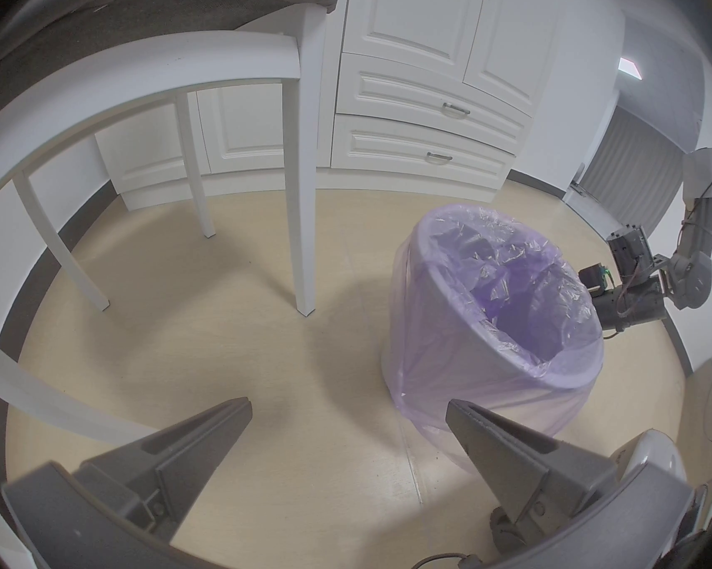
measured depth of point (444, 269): 6.2 inches
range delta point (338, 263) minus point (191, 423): 17.4 inches
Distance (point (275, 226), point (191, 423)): 22.6 inches
